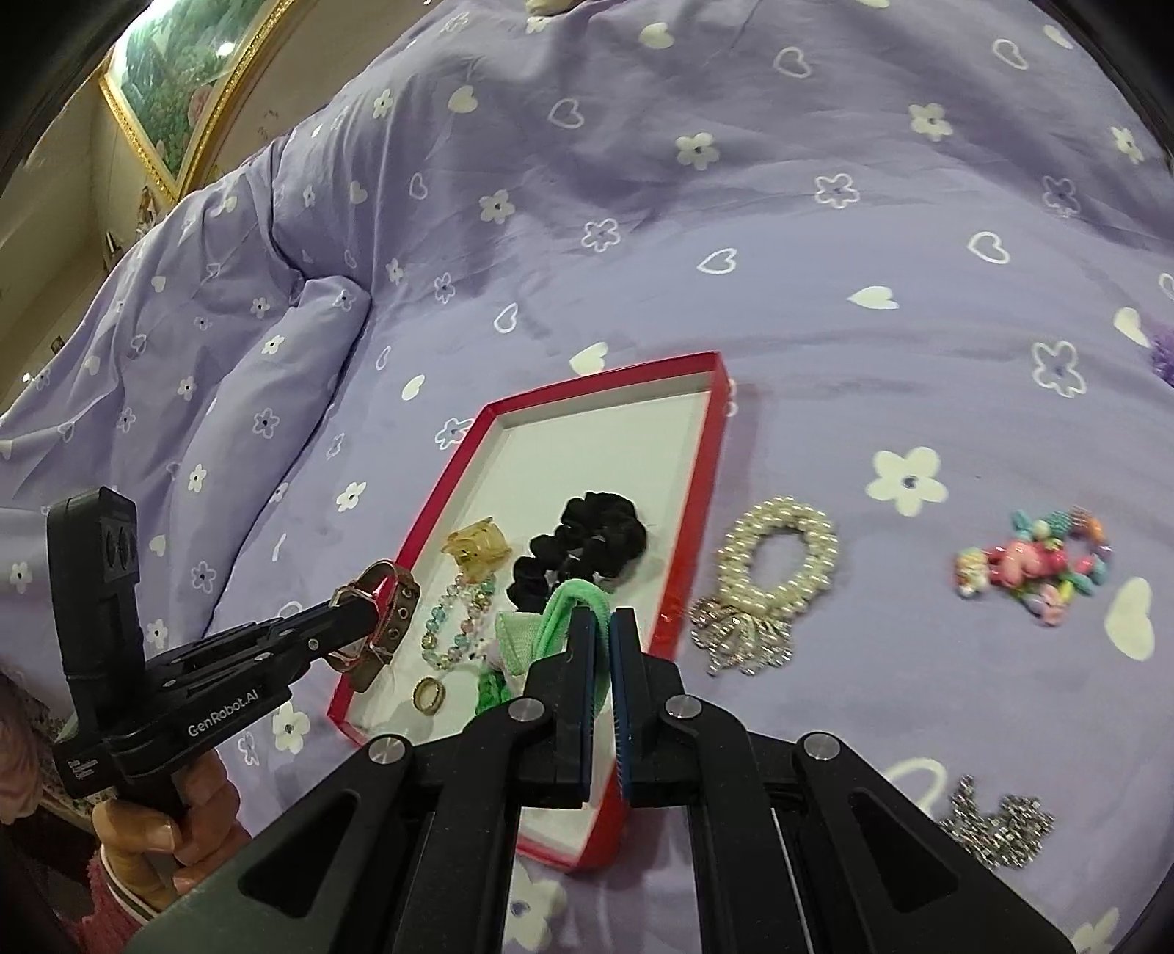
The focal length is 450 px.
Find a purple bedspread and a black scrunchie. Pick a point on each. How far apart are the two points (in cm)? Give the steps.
Purple bedspread: pixel (907, 213), depth ≈ 25.7 cm
Black scrunchie: pixel (601, 534), depth ≈ 23.8 cm
Gap across the image ≈ 37.3 cm
Depth gap = 25.7 − 23.8 = 1.9 cm
Straight-line distance = √(gap across the image² + depth gap²) = √(37.3² + 1.9²) = 37.3 cm
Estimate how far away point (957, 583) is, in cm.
14.5
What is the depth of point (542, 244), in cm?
43.8
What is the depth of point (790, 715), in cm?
15.3
